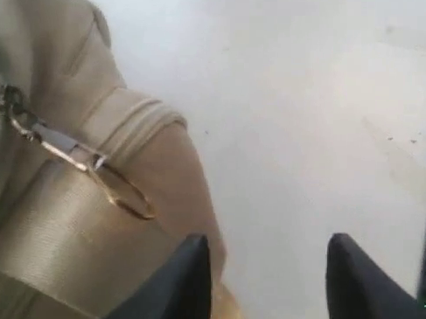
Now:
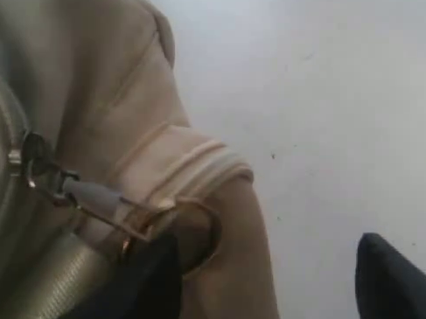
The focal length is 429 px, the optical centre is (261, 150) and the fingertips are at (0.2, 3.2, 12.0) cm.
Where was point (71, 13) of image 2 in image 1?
[28, 8]
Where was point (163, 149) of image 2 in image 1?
[114, 103]
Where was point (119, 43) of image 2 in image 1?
[67, 29]
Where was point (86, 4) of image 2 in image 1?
[38, 1]
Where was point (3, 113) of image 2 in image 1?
out of view
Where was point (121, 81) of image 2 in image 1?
[73, 57]
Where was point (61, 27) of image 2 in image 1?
[22, 18]
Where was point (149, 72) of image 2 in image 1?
[93, 51]
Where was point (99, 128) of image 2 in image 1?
[63, 92]
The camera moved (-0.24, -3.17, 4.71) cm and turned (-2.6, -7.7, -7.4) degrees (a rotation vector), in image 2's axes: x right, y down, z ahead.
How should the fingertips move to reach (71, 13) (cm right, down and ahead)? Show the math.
Match in image 1: (28, 8)
Lens distortion: small
Without the rotation = (28, 8) rotated by (2.6, 7.7, 7.4) degrees = (115, -29)
Parallax in x = 115 - 71 = 44 px
Pixels from centre = 115 - 261 = -146 px
Depth = (focal length × move right - pixels from centre × move ahead) / parallax = (429 × (-0.24) - (-146) × 4.71) / 44 = (-102.96 - (-687.66)) / 44 = 584.7 / 44 = 13.3 cm
Right of the camera = (x - centre x) × depth / focal length = (71 - 261) × 13.3 / 429 = -5.9 cm
Down from the camera = (y - centre y) × depth / focal length = (13 - 150) × 13.3 / 429 = -4.2 cm
Offset = (right, down, depth) - fingertips = (-5.9, -4.2, 13.3) - (0.2, 3.2, 12.0) = (-6.1, -7.4, 1.3) cm
Between the fingers? no
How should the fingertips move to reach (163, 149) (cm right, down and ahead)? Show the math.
Match in image 1: (114, 103)
Lens distortion: small
Without the rotation = (114, 103) rotated by (2.6, 7.7, 7.4) degrees = (183, 71)
Parallax in y = 71 - 149 = -78 px
Pixels from centre = 71 - 150 = -79 px
Depth = (focal length × move down - pixels from centre × move ahead) / parallax = (429 × (-3.17) - (-79) × 4.71) / (-78) = (-1359.93 - (-372.09)) / (-78) = -987.84 / (-78) = 12.7 cm
Right of the camera = (x - centre x) × depth / focal length = (163 - 261) × 12.7 / 429 = -2.9 cm
Down from the camera = (y - centre y) × depth / focal length = (149 - 150) × 12.7 / 429 = 0.0 cm
Offset = (right, down, depth) - fingertips = (-2.9, 0.0, 12.7) - (0.2, 3.2, 12.0) = (-3.1, -3.2, 0.7) cm
Between the fingers? no
